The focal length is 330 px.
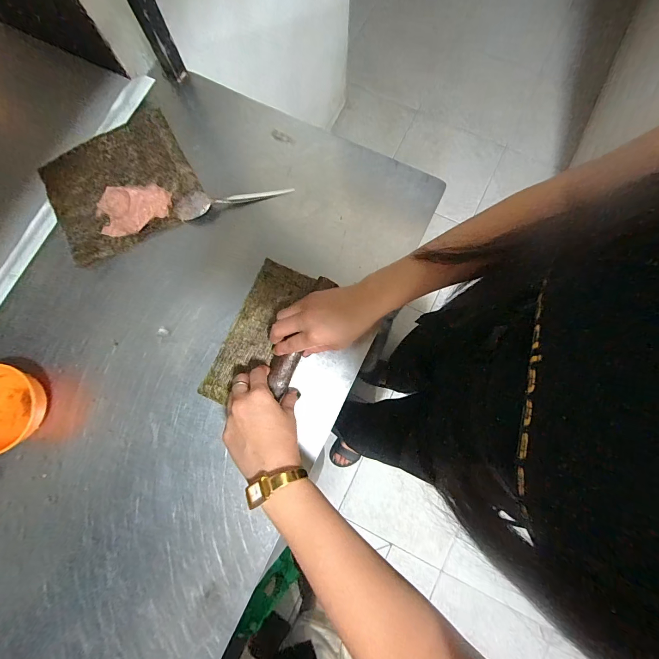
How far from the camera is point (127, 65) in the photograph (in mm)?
517

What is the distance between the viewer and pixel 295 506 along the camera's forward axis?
0.947ft

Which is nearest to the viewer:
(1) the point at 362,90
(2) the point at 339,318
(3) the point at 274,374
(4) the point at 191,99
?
(2) the point at 339,318

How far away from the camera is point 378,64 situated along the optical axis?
5.247ft

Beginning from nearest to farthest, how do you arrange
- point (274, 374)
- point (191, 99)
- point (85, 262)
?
point (274, 374), point (85, 262), point (191, 99)

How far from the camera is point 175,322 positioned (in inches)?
18.03

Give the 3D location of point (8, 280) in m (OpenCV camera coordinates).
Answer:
(-0.442, -0.067, 0.460)

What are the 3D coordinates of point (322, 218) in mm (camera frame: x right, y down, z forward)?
(-10, -160, 482)

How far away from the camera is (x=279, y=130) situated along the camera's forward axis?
0.505m

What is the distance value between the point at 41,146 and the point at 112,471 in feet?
1.660

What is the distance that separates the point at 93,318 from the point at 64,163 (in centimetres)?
24.4

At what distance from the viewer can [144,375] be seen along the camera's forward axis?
447 millimetres

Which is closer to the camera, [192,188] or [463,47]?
[192,188]

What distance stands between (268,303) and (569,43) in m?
1.930

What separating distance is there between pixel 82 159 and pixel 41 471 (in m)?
0.441

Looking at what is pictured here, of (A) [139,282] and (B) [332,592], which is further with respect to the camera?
(A) [139,282]

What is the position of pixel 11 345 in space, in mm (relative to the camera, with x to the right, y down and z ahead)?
(-423, 22, 444)

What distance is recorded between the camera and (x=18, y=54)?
464 millimetres

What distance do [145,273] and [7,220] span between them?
24.6 cm

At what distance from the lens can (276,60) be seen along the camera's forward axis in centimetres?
98.4

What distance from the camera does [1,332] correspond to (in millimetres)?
449

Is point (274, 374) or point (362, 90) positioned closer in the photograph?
point (274, 374)

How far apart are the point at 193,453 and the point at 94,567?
174 millimetres
